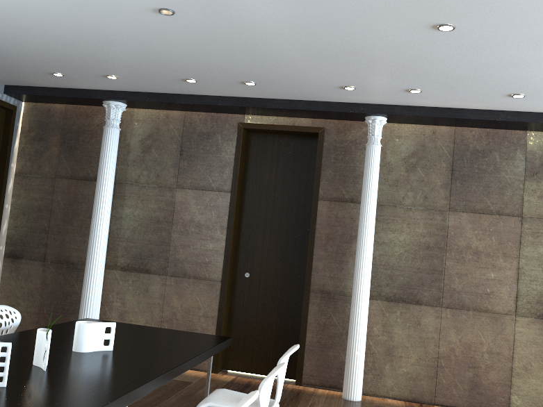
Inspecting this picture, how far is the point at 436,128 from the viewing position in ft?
21.6

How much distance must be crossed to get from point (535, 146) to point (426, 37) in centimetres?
272

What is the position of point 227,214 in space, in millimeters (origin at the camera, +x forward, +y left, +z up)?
(6911, 500, -121)

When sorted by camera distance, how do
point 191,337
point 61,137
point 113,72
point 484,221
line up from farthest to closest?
1. point 61,137
2. point 484,221
3. point 113,72
4. point 191,337

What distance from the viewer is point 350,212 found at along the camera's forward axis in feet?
21.9

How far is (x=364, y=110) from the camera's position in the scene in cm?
632

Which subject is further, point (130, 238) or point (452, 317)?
point (130, 238)

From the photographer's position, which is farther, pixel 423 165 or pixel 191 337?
pixel 423 165

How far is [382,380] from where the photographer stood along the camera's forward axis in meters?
6.47

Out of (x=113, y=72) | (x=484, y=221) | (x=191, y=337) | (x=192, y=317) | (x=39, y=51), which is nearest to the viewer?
(x=191, y=337)

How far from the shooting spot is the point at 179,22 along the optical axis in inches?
176

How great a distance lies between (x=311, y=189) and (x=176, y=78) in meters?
2.01

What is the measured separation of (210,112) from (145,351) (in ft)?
12.4

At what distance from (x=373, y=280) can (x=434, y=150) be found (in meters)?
1.53

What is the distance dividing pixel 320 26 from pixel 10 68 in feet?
11.9

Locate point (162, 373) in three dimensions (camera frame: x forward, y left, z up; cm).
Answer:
(319, 57, -88)

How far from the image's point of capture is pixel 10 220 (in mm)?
7362

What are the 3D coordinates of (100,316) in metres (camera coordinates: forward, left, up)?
(7.06, 1.97, -1.30)

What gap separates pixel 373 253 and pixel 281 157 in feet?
4.97

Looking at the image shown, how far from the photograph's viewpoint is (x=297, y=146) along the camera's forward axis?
7080 mm

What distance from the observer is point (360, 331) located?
6.25 m

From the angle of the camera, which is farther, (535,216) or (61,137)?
(61,137)

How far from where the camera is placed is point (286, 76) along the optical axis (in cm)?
561
